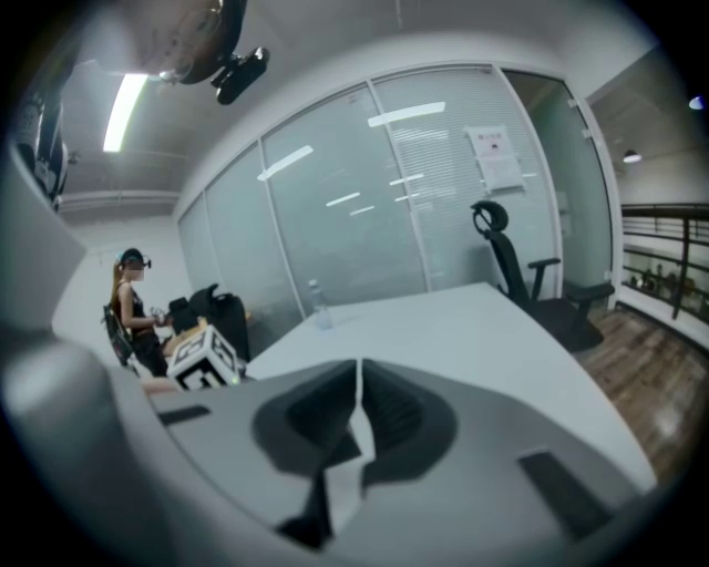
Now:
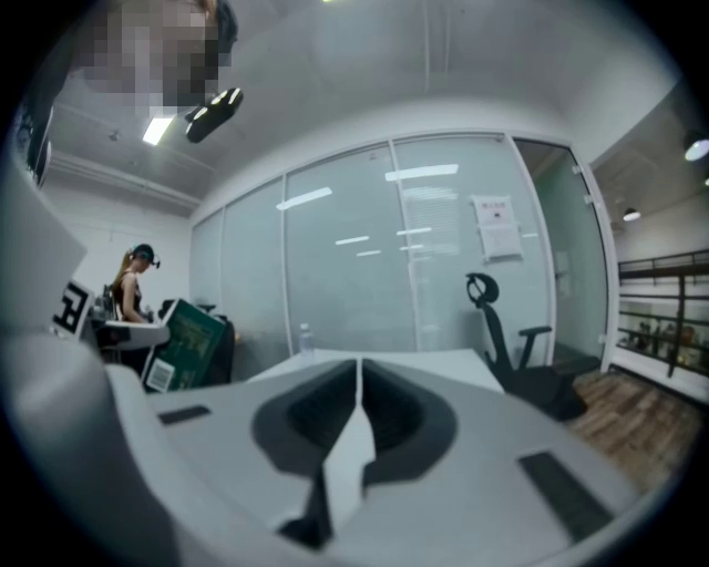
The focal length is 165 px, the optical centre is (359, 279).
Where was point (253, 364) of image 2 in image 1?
[268, 337]
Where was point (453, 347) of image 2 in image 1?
[465, 283]
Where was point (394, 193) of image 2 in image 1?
[384, 136]
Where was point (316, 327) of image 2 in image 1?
[324, 286]
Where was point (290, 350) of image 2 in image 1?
[303, 314]
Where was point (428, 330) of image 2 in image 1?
[436, 275]
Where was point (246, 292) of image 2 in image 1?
[247, 270]
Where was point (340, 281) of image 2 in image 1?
[340, 237]
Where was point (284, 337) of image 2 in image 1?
[294, 304]
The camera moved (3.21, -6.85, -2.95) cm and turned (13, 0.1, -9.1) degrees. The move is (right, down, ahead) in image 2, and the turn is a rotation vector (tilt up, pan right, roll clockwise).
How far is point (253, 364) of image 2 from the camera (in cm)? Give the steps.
Match in image 1: (268, 337)
Lens distortion: too large to triangulate
Depth ~ 153.1 cm
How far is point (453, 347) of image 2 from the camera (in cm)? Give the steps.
Match in image 1: (465, 283)
Lens distortion: too large to triangulate
Depth ~ 101.3 cm
